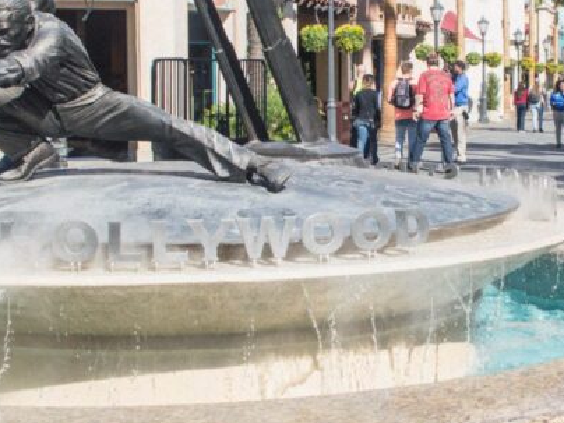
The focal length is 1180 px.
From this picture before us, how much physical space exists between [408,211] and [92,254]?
54.7 inches

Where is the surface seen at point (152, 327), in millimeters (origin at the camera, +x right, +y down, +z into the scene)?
(-545, 492, 5200)

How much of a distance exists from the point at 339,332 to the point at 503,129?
36.4 meters

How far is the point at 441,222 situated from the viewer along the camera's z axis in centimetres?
585

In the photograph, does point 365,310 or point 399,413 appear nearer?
point 399,413

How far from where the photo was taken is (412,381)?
19.6 ft

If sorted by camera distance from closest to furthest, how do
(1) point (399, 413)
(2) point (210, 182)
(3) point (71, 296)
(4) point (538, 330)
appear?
(1) point (399, 413) < (3) point (71, 296) < (2) point (210, 182) < (4) point (538, 330)

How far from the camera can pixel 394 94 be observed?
1755 centimetres

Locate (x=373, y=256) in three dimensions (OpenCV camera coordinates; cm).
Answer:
(40, 20, 521)

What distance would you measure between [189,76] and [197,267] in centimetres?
1594

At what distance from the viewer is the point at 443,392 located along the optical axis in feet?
14.0

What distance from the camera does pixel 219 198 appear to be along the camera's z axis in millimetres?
5826

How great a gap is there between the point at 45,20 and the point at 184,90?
14120mm

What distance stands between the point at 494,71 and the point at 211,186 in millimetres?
50550

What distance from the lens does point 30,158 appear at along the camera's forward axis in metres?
6.49

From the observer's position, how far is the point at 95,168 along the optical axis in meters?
7.19

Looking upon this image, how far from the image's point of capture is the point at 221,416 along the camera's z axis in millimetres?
4076

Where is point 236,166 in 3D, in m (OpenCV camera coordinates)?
(-0.23, -0.23, 6.22)

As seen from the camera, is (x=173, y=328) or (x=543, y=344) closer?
(x=173, y=328)

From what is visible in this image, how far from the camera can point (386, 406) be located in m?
4.12

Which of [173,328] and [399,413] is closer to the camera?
[399,413]

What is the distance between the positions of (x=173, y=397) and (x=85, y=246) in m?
0.89

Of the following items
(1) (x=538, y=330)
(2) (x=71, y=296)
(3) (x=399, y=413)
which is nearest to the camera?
(3) (x=399, y=413)
